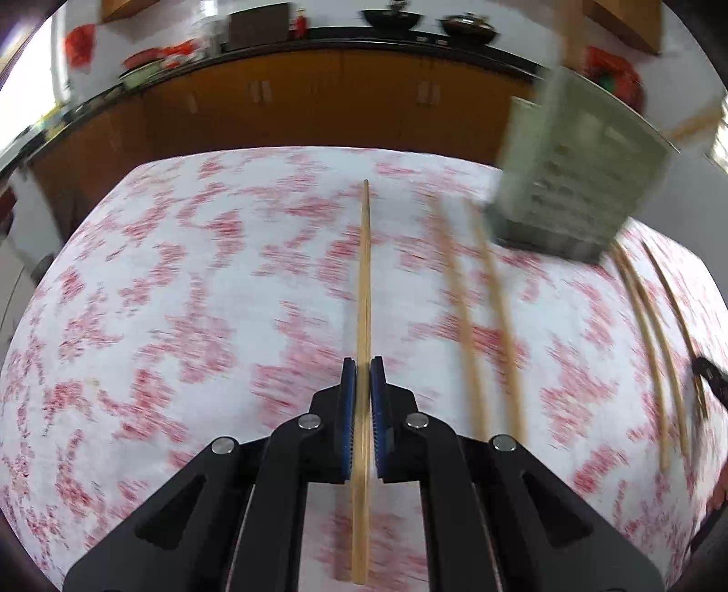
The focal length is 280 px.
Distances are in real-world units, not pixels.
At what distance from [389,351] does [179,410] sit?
111mm

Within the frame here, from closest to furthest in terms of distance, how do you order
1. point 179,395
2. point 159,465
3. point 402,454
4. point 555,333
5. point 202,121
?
point 402,454
point 159,465
point 179,395
point 555,333
point 202,121

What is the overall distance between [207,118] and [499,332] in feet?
5.054

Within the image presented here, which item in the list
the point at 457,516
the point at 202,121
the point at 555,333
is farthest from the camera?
the point at 202,121

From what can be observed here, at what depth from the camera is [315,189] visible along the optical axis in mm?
218

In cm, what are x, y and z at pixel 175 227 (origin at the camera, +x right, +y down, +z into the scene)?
(-15.5, -5.7, 19.0)

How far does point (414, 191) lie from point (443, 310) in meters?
0.122

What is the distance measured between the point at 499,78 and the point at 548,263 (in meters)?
1.224

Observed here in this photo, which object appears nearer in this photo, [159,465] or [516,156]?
[159,465]

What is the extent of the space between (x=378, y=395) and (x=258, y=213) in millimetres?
171

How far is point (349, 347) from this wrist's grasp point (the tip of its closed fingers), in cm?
1.3

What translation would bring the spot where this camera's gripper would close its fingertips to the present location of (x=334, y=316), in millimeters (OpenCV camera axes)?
(-15, -24, 16)

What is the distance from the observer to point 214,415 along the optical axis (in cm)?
10.9

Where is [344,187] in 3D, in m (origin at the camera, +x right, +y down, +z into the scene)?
(-0.016, -0.090, 0.221)

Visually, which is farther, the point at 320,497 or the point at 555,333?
the point at 555,333

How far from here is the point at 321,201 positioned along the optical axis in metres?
0.208

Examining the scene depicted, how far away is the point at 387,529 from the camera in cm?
8.4

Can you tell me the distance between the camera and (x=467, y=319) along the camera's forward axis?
150mm

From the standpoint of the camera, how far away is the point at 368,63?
2.864 feet

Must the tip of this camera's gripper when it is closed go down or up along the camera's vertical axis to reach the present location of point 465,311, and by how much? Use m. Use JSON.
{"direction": "up", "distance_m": 0.026}

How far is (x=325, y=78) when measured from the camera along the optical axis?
933 mm

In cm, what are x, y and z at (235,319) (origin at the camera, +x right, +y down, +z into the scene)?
(-6.9, 1.3, 14.2)

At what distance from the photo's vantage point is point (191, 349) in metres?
0.128

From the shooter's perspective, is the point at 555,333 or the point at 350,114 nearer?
the point at 555,333

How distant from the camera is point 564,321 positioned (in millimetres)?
152

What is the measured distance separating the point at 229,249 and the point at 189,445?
127 millimetres

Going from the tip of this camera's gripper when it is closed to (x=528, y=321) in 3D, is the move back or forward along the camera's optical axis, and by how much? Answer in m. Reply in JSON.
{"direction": "forward", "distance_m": 0.020}
